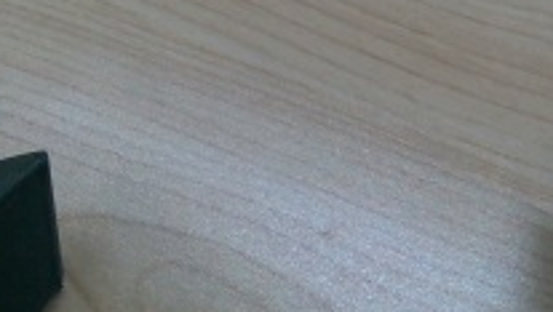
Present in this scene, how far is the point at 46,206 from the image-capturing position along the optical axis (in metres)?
0.082

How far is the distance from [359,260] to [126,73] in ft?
0.195

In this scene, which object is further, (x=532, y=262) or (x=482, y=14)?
(x=482, y=14)

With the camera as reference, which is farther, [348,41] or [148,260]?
[348,41]

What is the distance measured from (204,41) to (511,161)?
6.6cm

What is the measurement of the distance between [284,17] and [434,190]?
0.159 feet

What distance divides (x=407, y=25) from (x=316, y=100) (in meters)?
0.027

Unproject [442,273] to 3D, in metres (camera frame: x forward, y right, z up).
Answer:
(0.102, 0.029, -0.020)

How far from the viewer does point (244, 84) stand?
118 mm

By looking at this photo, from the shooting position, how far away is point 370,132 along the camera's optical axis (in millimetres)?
113

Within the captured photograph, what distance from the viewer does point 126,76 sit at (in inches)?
4.65

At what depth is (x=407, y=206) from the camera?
0.107 metres

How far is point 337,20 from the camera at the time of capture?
0.125 m

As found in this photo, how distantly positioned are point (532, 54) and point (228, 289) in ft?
0.259

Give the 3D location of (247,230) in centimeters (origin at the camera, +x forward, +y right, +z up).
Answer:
(10.5, -0.5, -1.3)

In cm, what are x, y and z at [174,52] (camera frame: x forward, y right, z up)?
(12.1, -2.1, 2.2)

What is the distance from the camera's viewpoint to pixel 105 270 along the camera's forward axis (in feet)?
0.333

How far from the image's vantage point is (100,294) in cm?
10.0

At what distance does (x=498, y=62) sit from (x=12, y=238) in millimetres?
97

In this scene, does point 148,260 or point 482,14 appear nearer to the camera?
point 148,260

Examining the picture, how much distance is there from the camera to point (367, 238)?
4.12 inches
